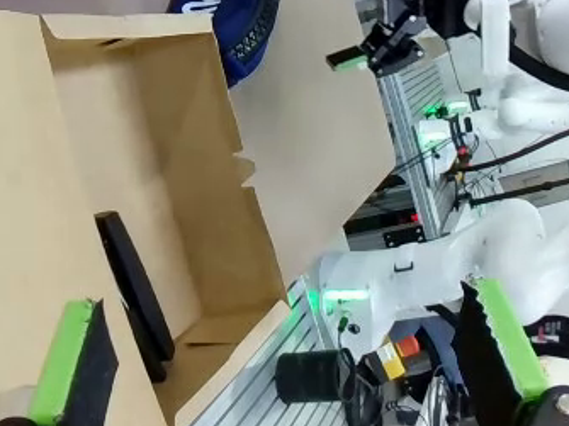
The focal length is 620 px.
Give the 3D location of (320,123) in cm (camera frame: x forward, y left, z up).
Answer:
(85.5, -5.0, 12.5)

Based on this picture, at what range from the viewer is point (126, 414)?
28.7cm

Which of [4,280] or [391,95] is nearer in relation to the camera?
[4,280]

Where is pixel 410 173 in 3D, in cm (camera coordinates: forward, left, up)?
(215.1, -44.6, 13.4)

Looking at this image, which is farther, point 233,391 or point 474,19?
point 233,391

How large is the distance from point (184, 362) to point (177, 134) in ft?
0.591

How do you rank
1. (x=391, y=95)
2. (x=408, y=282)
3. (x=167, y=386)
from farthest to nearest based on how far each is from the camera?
(x=391, y=95) → (x=408, y=282) → (x=167, y=386)

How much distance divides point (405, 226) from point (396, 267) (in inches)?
51.41

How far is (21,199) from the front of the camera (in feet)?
0.807

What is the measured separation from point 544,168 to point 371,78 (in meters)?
2.012

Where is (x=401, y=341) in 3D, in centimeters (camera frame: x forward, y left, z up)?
(119.5, -23.2, -25.8)

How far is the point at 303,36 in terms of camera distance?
84.7 cm

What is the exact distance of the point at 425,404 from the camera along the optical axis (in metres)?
1.245

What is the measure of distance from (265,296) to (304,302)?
54.2 centimetres

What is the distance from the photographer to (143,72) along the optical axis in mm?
479

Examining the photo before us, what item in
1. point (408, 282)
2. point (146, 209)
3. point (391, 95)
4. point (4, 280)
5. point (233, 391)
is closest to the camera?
point (4, 280)

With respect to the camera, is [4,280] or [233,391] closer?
[4,280]

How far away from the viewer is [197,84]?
0.466m

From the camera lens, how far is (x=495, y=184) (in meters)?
2.895

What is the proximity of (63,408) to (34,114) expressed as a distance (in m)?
0.199

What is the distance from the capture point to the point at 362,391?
1.142 meters

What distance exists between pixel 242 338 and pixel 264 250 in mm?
86

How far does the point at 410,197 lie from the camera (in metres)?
2.336
